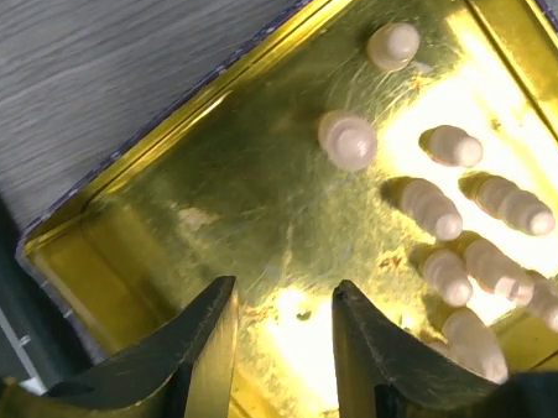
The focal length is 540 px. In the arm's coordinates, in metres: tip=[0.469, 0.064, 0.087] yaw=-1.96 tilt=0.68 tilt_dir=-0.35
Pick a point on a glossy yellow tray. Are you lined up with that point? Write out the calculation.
Glossy yellow tray: pixel (223, 199)
Spot straight below the gripper: (288, 239)
Error right in the image ≈ -0.026 m
Error up in the image ≈ 0.015 m
Image right, in the arm's axes = (cos(yaw), sin(yaw)) = (cos(-1.96), sin(-1.96)) = (-0.379, -0.925)
Image up, in the arm's axes = (-sin(yaw), cos(yaw)) = (0.925, -0.379)
Move = error right · image right + error up · image up = -0.026 · (-0.379, -0.925) + 0.015 · (0.925, -0.379) = (0.024, 0.018) m
Goal = tip + move = (0.469, 0.064) + (0.024, 0.018) = (0.493, 0.082) m
Distance to move = √(0.024² + 0.018²) = 0.030 m
Lined up (within 0.02 m)? 0.030 ≥ 0.02, so no
